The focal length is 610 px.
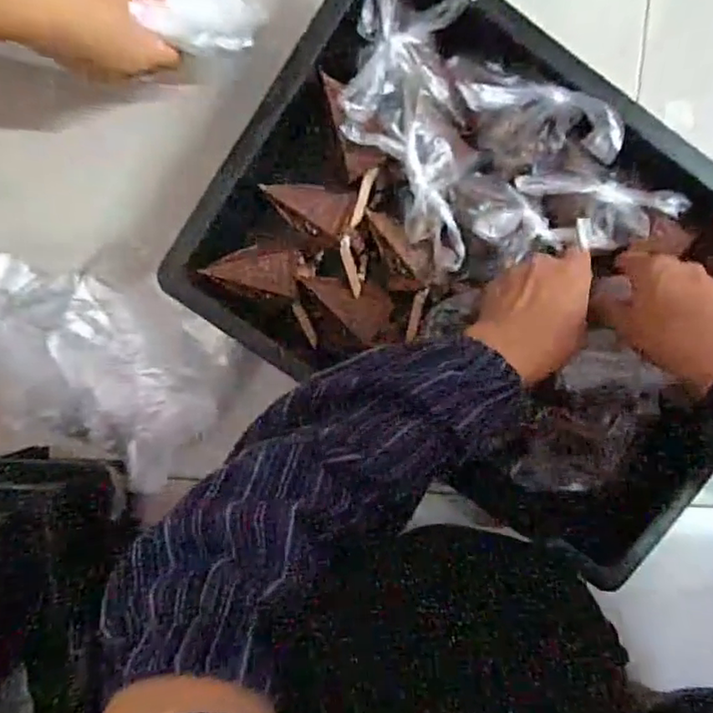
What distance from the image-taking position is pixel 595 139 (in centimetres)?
43.1

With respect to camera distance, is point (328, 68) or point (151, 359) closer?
point (328, 68)

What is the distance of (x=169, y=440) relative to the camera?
55.9cm

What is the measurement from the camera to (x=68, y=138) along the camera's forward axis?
55.7cm

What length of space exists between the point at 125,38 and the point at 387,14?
185 mm

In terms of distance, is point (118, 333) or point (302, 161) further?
point (118, 333)

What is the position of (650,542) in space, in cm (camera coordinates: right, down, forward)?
(23.6, 15.0, 46.7)

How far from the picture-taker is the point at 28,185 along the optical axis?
0.564 metres

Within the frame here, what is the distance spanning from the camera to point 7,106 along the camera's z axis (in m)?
0.578

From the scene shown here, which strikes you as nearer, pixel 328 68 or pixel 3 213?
pixel 328 68

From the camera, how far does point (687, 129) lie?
52.8 centimetres

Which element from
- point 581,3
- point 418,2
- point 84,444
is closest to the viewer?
point 418,2

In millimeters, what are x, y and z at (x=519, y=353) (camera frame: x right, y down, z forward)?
(110, -2, 404)

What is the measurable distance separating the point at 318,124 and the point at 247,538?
31.1 cm

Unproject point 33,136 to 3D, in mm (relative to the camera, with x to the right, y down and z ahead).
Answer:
(-279, -189, 559)

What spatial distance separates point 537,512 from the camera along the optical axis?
484 mm

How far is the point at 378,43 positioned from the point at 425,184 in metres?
0.105

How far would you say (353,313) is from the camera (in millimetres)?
507

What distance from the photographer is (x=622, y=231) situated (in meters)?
0.467

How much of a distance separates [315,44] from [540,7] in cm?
21.3

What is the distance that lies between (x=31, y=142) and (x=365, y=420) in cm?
39.4

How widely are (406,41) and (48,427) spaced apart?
0.458 metres

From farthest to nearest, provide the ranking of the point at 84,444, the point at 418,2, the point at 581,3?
the point at 84,444 → the point at 581,3 → the point at 418,2
